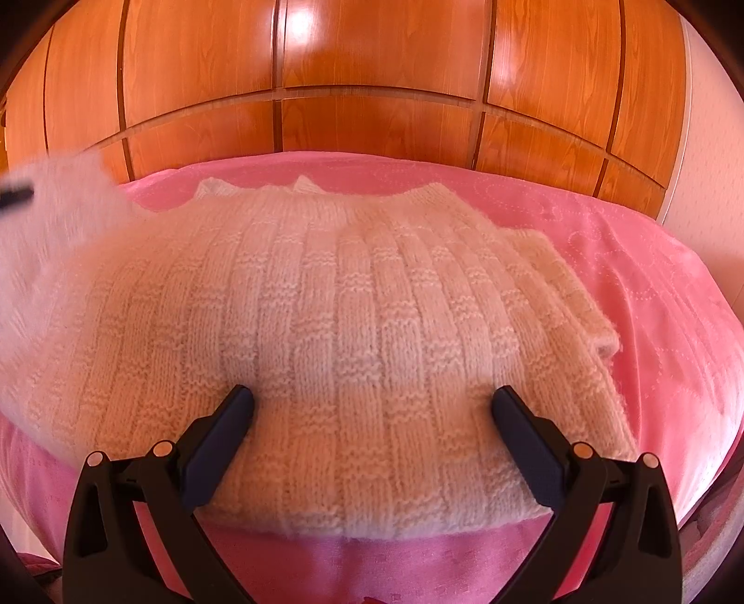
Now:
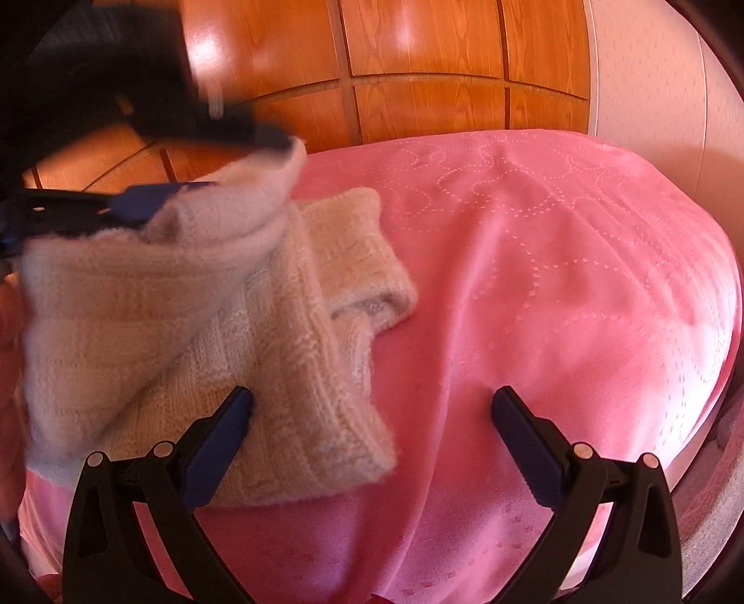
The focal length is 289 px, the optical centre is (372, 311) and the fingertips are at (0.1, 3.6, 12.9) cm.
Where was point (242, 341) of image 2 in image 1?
[511, 358]
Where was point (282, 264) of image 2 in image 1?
[539, 293]
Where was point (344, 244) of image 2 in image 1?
[564, 289]
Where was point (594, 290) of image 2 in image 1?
[684, 374]
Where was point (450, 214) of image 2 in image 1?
[593, 282]
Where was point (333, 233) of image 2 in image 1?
[547, 273]
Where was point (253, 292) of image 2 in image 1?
[515, 312]
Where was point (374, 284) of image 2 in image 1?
[608, 337]
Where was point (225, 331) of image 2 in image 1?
[495, 345]
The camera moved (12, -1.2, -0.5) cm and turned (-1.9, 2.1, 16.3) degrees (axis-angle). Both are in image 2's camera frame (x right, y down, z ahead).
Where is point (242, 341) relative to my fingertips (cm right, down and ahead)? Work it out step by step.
In image 1: (511, 358)
Lens distortion: too large to triangulate
Estimated depth ≈ 11.7 cm
Right of the camera ≈ -5.7 cm
Down from the camera ≈ 1.3 cm
From the fingertips = (right, down, depth) − fingertips = (-5.7, 1.3, 11.7) − (0.1, 3.6, 12.9) = (-5.8, -2.3, -1.2) cm
Would the fingertips close on that exact spot? no
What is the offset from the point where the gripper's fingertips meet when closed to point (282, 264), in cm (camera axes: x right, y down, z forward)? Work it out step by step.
In image 1: (539, 293)
Lens distortion: too large to triangulate
Estimated depth ≈ 13.1 cm
Right of the camera = (x − centre x) × depth / focal length = (282 − 372) × 13.1 / 289 = -4.1 cm
Down from the camera = (y − centre y) × depth / focal length = (264 − 311) × 13.1 / 289 = -2.1 cm
From the fingertips = (right, down, depth) − fingertips = (-4.1, -2.1, 13.1) − (0.1, 3.6, 12.9) = (-4.2, -5.7, 0.2) cm
Would the fingertips close on that exact spot? no
